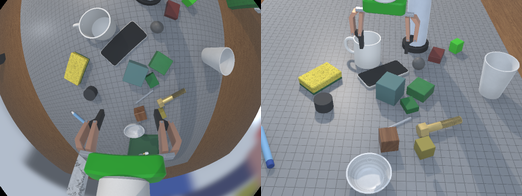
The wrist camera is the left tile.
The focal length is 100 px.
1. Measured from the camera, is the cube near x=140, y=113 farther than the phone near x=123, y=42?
yep
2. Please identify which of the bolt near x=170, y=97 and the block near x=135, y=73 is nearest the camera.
block
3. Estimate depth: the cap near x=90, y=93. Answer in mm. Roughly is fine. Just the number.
319
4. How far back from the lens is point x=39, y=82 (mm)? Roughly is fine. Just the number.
326
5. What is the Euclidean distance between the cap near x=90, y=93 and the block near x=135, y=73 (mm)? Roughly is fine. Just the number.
171
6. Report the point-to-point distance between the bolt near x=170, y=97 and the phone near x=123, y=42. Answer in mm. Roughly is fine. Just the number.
241
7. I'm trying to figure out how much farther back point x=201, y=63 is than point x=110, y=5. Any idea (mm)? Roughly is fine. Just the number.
82
